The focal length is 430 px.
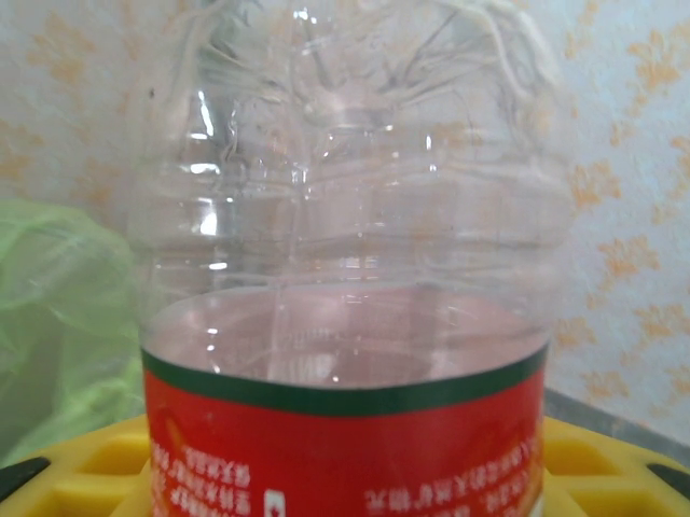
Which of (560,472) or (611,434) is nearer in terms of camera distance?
(560,472)

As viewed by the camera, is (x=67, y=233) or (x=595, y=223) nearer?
(x=67, y=233)

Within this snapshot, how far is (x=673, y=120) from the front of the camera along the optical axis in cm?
37.2

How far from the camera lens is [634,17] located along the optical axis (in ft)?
1.134

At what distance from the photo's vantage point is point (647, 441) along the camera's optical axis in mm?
537

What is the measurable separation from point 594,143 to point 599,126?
1.7 centimetres

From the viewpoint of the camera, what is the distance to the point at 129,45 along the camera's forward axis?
15.69 inches

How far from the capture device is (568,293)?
50.2cm

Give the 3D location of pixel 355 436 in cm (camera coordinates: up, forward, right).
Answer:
(-1.4, 3.3, 0.1)

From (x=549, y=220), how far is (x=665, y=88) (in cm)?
15.1

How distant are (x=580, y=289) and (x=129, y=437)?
52.7 centimetres

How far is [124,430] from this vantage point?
0.242ft

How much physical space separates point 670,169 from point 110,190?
1.811 ft

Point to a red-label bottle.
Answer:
(345,322)

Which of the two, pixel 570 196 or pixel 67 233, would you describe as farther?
pixel 570 196

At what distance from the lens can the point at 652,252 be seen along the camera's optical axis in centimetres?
43.8

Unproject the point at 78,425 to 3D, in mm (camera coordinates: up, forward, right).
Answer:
(-130, 327, -204)

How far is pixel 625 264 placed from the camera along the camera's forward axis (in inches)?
17.94
